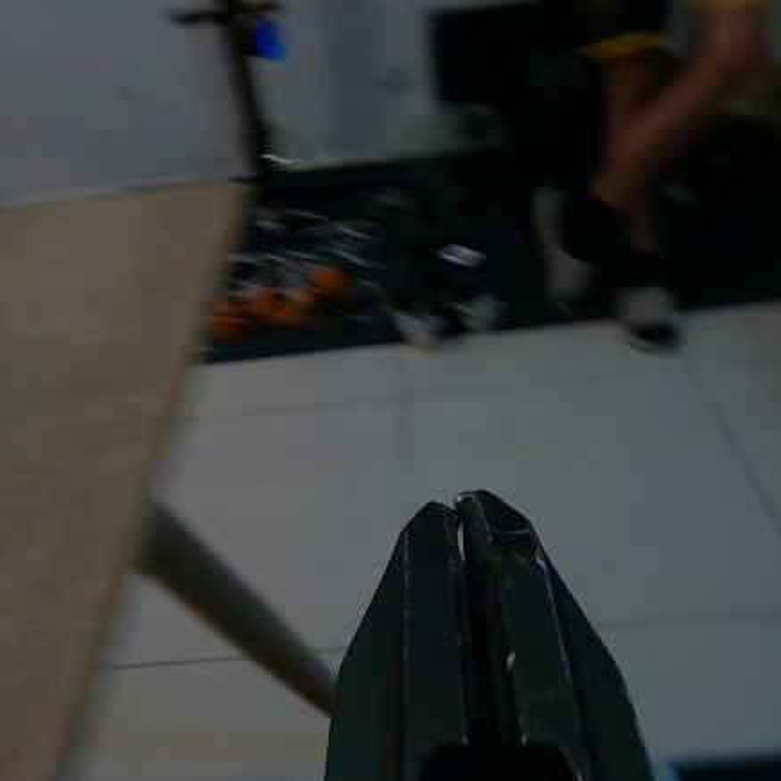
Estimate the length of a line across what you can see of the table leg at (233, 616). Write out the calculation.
True span ≈ 3.7 cm
Endpoints: (221, 631), (255, 594)
Apparent span = √((255 - 221)² + (631 - 594)²) = 50 px
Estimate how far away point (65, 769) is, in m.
0.203
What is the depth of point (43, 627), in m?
0.234
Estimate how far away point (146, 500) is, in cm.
27.7
